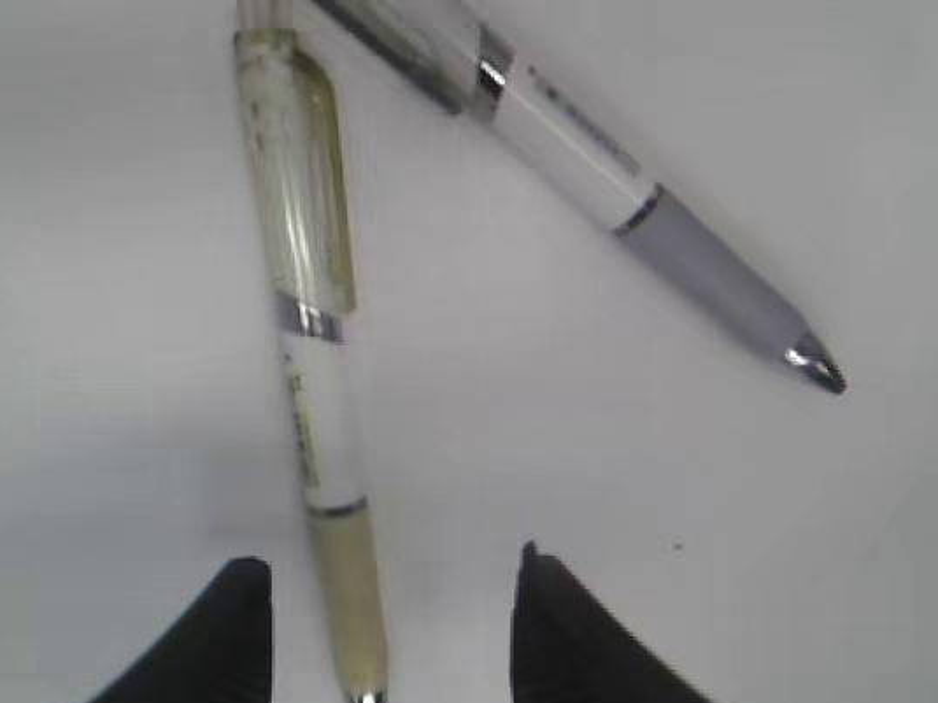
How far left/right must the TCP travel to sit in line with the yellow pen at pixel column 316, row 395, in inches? Something like 0.5 inches left.
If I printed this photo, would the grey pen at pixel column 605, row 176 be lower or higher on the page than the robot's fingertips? The grey pen at pixel column 605, row 176 is higher in the photo.
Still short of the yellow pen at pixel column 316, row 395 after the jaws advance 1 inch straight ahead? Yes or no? yes
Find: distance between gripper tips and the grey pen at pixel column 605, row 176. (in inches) Approximately 3.4 inches.
